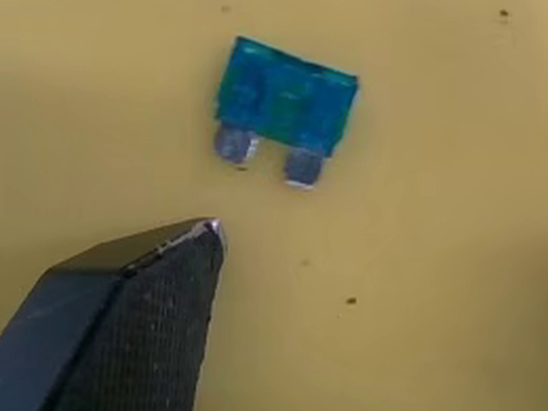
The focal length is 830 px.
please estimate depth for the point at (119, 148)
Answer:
Depth: 11.2 centimetres.
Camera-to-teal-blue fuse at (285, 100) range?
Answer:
Approximately 11.3 centimetres.
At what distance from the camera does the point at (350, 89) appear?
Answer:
Roughly 11.3 centimetres.
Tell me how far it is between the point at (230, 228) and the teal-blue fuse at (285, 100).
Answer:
Roughly 1.9 centimetres in a straight line.
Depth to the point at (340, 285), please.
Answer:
Roughly 11.0 centimetres from the viewpoint.
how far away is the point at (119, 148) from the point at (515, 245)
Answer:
Approximately 5.7 centimetres.
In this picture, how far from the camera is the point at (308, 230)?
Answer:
The point at (308, 230) sits about 11.3 centimetres away.
